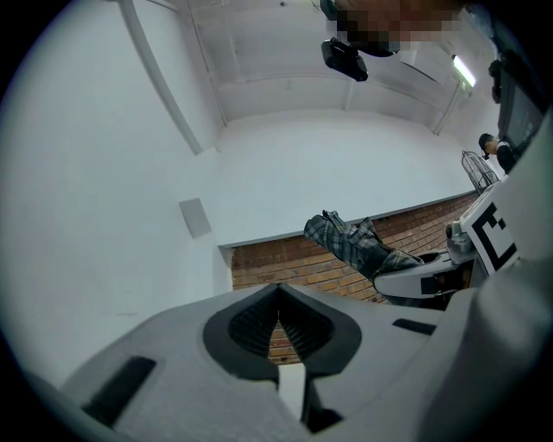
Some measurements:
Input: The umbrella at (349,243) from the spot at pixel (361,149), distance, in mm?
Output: It comes to 1330 mm.
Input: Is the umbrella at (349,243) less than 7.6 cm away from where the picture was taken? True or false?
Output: false
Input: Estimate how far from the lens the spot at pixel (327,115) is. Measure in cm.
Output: The camera is 139.4 cm from the spot at pixel (327,115).
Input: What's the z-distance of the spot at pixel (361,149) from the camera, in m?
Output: 1.036 m.
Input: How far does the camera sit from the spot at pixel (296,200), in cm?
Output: The depth is 83.5 cm.
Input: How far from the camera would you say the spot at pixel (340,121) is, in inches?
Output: That's 51.6 in.
